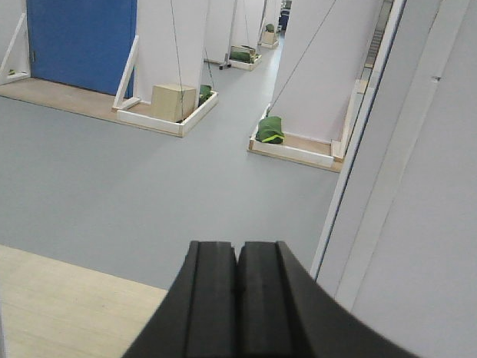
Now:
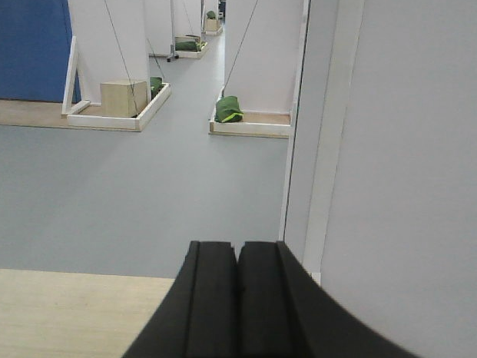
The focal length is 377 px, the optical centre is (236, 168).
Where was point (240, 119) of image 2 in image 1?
[281, 142]
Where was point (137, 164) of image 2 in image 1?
[174, 170]
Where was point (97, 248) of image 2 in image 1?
[123, 250]
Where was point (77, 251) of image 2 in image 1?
[104, 249]
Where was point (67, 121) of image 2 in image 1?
[116, 116]
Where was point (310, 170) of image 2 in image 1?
[345, 251]
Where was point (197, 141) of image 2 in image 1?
[235, 157]
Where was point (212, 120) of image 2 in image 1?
[252, 138]
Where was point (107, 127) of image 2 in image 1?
[152, 127]
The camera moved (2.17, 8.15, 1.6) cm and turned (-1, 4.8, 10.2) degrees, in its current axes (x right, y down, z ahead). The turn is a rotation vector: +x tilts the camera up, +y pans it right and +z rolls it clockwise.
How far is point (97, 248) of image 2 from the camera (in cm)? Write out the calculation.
In image 1: (123, 250)
Lens distortion: small
With the camera's turn undone = (123, 250) rotated by (1, -4.8, -10.2) degrees = (105, 267)
Parallax in y = 267 - 248 = 19 px
Pixels from centre = 267 - 168 = 99 px
Depth = (focal length × move down - pixels from centre × move ahead) / parallax = (377 × 8.15 - 99 × 1.6) / 19 = (3072.55 - 158.4) / 19 = 2914.15 / 19 = 153.4 cm
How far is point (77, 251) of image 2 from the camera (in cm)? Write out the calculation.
In image 1: (104, 249)
Lens distortion: small
With the camera's turn undone = (104, 249) rotated by (1, -4.8, -10.2) degrees = (85, 270)
Parallax in y = 270 - 251 = 19 px
Pixels from centre = 270 - 168 = 102 px
Depth = (focal length × move down - pixels from centre × move ahead) / parallax = (377 × 8.15 - 102 × 1.6) / 19 = (3072.55 - 163.2) / 19 = 2909.35 / 19 = 153.1 cm
